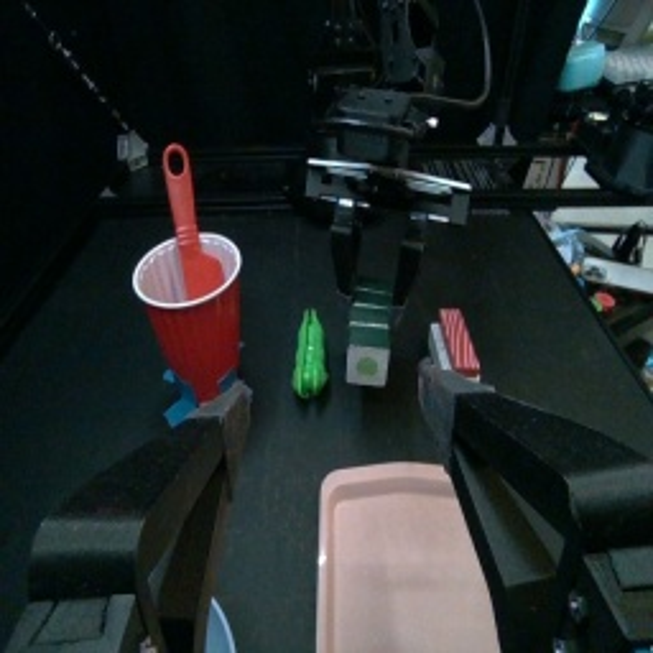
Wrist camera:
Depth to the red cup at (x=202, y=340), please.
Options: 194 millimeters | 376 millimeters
376 millimeters

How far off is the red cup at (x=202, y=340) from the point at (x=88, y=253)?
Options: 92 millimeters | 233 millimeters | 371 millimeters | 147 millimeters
371 millimeters

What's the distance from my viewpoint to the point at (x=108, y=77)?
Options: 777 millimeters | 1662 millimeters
777 millimeters

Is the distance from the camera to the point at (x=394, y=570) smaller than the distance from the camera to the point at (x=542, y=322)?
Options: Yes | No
Yes

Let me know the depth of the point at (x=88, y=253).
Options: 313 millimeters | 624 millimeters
624 millimeters

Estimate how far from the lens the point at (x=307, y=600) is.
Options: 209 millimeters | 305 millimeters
305 millimeters

